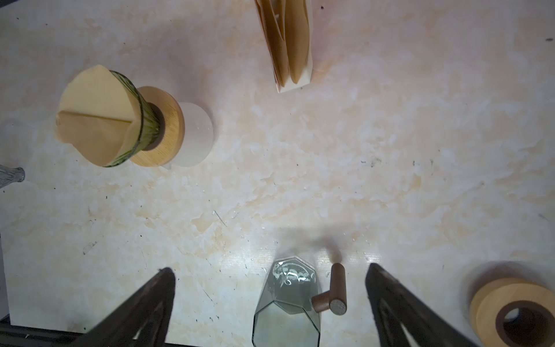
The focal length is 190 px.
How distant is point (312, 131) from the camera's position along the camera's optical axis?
1.006ft

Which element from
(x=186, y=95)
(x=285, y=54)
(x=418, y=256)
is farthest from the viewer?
(x=186, y=95)

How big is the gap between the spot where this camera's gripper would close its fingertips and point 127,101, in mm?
194

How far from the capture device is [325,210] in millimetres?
306

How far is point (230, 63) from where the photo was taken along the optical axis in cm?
33.2

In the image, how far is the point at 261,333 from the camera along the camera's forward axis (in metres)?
0.24

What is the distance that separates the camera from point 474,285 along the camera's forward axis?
26.7 cm

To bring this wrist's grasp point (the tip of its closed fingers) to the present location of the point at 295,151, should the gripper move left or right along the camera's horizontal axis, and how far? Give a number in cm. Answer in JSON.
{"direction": "right", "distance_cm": 4.3}

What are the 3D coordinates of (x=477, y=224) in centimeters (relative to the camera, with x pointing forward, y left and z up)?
(26.4, -28.2, -7.6)

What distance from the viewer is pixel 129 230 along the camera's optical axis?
0.39 m

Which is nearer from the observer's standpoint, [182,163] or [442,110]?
[442,110]

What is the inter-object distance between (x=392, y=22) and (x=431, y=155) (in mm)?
185

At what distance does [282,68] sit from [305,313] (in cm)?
29.6

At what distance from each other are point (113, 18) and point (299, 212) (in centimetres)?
49.8

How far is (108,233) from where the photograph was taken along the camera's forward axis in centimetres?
40.1

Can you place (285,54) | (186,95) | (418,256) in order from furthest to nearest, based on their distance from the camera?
(186,95)
(418,256)
(285,54)

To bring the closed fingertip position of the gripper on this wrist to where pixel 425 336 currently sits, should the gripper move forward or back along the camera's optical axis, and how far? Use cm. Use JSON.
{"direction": "back", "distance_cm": 3.5}

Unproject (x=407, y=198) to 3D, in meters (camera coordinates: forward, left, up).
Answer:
(0.281, -0.199, -0.046)

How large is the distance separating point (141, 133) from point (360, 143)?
283mm

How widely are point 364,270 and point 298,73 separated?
0.30 metres

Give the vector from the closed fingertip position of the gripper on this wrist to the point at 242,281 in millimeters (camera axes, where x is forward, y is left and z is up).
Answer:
(247, 47, -141)

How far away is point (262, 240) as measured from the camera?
0.33 meters

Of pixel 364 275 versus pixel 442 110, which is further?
pixel 364 275

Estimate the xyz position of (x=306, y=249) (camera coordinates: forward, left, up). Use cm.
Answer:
(31.5, -5.9, -12.9)

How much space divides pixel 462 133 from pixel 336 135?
163 millimetres

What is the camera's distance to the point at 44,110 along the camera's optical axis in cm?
43.0

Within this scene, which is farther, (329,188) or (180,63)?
(180,63)
